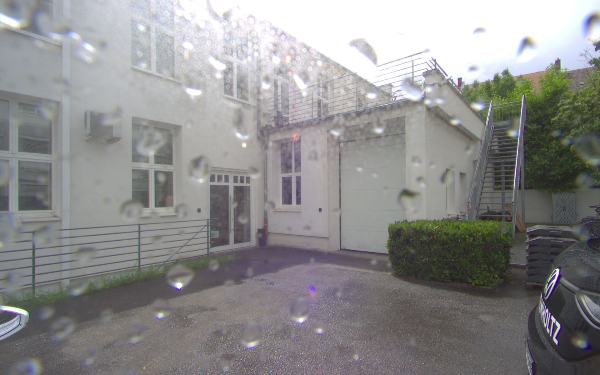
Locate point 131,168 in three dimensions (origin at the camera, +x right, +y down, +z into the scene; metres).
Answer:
(-4.23, -0.59, 7.69)

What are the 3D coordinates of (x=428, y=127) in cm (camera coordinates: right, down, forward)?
(323, -159, 773)

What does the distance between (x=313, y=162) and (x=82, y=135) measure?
6078 millimetres

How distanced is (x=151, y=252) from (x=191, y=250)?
1.16 metres

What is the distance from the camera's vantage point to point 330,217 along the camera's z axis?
9.51m

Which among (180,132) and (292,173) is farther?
(292,173)

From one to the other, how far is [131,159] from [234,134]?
11.2 feet

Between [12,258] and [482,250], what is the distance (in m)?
8.70

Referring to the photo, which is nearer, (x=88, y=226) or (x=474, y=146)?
(x=88, y=226)

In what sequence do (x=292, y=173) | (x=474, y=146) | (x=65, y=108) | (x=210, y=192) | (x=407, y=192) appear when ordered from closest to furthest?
1. (x=65, y=108)
2. (x=407, y=192)
3. (x=210, y=192)
4. (x=292, y=173)
5. (x=474, y=146)

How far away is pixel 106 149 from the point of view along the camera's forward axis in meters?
7.29

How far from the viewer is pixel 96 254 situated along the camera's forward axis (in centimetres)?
706

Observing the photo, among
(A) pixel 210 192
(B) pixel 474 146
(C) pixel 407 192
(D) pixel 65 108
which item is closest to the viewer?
(D) pixel 65 108

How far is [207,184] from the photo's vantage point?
943 cm

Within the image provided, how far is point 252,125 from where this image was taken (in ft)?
35.6

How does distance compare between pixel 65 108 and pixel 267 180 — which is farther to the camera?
pixel 267 180

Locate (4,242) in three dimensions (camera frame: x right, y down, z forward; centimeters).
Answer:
(-566, 91, 588)

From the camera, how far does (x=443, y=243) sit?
5442mm

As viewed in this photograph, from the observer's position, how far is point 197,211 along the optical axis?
9.08 meters

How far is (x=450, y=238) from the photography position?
541 centimetres

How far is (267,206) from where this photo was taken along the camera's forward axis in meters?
11.1

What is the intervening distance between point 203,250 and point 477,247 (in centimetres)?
720

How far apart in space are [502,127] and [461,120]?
5804 millimetres
